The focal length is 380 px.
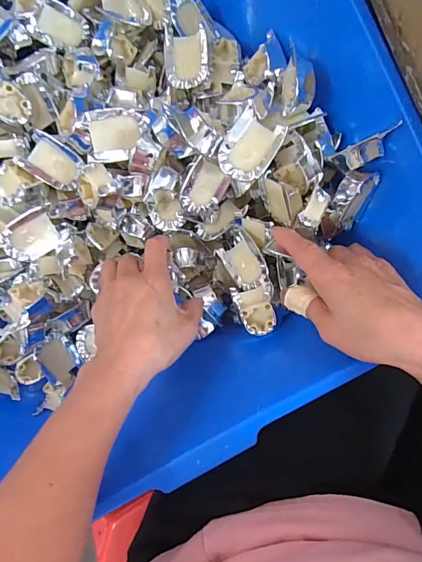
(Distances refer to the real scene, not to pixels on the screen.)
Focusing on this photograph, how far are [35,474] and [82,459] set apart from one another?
0.027 meters

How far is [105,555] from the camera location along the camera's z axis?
424mm

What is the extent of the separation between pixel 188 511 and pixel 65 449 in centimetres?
12.5

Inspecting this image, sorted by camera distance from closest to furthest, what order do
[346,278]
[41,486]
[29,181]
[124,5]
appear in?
[41,486] < [346,278] < [29,181] < [124,5]

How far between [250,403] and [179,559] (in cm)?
12.2

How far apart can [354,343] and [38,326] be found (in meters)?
0.277

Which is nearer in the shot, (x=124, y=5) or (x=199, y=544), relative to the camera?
(x=199, y=544)

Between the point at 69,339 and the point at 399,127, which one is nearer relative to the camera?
the point at 399,127

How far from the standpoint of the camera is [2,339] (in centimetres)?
40.4

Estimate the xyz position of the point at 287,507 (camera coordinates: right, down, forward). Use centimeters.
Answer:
(5.9, 17.4, 29.1)

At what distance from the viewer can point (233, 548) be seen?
0.270m

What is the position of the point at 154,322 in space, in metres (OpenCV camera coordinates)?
(-0.044, 0.032, 0.293)

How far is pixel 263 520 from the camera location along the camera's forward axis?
285mm

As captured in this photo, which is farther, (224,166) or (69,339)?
(69,339)

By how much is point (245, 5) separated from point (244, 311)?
0.296m

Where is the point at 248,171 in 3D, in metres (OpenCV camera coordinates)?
(0.029, -0.087, 0.302)

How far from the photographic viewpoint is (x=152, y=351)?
0.285 m

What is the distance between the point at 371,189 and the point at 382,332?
14.6cm

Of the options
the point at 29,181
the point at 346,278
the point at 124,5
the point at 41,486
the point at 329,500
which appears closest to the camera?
the point at 41,486

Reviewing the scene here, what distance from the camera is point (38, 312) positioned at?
35.5cm

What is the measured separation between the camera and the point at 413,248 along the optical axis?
310mm

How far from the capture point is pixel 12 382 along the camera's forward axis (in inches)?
16.01

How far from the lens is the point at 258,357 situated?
1.126 feet
